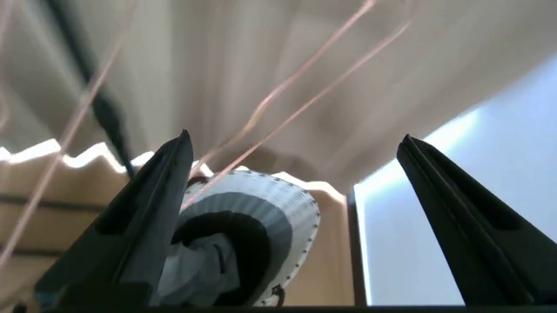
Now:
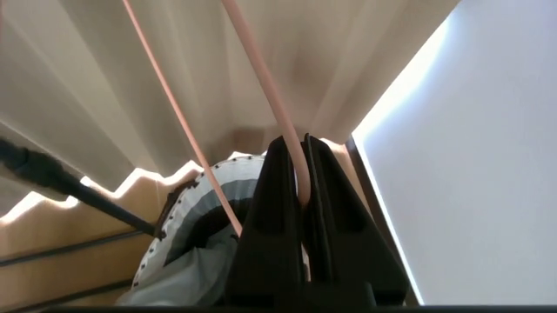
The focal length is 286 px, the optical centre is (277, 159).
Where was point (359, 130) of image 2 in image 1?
[361, 189]
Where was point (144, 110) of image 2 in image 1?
[183, 104]
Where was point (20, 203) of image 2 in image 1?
[34, 149]
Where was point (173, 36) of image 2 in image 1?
[238, 51]
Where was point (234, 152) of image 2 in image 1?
[243, 167]
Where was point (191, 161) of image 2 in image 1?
[202, 163]
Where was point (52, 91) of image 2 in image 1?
[119, 62]
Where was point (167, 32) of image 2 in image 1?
[234, 47]
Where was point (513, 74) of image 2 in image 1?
[515, 178]
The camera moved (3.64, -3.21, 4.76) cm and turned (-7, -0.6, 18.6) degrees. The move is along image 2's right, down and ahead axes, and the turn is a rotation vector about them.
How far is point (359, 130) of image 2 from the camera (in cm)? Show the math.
Match in image 1: (361, 189)
Lens distortion: small
Corrected for the turn = (361, 189) rotated by (7, 0.6, -18.6) degrees = (364, 126)
Disparity in x = 364 - 359 = 5 px, too small to triangulate
Depth ~ 110.5 cm
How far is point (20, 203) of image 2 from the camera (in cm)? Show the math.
Match in image 1: (34, 149)
Lens distortion: small
Corrected for the turn = (34, 149) rotated by (7, 0.6, -18.6) degrees = (44, 192)
Disparity in x = 44 - 20 = 24 px
Pixels from centre = 44 - 277 = -233 px
Depth = (focal length * move right - pixels from centre * move ahead) / disparity = (286 * 3.64 - (-233) * 4.76) / 24 = (1041.04 - (-1109.08)) / 24 = 2150.12 / 24 = 89.6 cm
